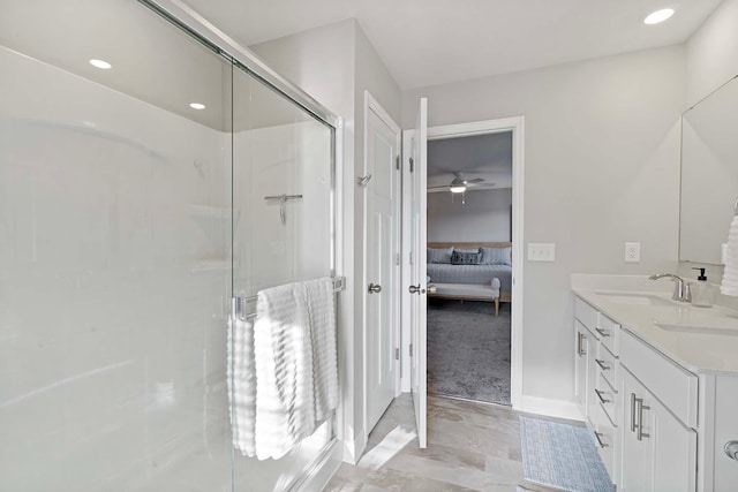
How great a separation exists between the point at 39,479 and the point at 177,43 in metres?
1.72

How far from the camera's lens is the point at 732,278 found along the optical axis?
134 centimetres

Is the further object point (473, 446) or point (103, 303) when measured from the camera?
point (473, 446)

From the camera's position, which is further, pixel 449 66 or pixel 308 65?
pixel 449 66

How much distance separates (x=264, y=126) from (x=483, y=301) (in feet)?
17.5

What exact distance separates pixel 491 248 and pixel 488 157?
112 inches

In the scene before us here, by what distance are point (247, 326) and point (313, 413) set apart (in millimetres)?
513

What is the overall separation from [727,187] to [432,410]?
209 cm

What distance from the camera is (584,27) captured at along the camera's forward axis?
1.81 meters

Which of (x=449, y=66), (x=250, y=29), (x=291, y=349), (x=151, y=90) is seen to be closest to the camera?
(x=291, y=349)

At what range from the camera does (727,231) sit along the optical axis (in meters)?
1.59

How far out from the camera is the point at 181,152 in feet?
5.54

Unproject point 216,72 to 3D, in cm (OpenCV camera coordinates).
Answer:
(-67, -76, 141)

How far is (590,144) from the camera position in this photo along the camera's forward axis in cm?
214

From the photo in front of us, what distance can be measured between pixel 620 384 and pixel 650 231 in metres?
1.21

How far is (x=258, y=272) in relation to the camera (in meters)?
1.55

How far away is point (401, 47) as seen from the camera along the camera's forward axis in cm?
201

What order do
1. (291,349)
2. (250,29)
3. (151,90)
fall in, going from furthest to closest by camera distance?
(250,29) > (151,90) > (291,349)

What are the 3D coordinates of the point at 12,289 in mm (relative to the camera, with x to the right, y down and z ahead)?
(-1235, 152, 1114)

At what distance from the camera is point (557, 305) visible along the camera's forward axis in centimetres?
221

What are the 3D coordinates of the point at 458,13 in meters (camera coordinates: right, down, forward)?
(0.47, -1.23, 1.69)

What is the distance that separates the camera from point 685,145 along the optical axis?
6.39 ft

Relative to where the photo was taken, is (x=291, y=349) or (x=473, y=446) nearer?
(x=291, y=349)
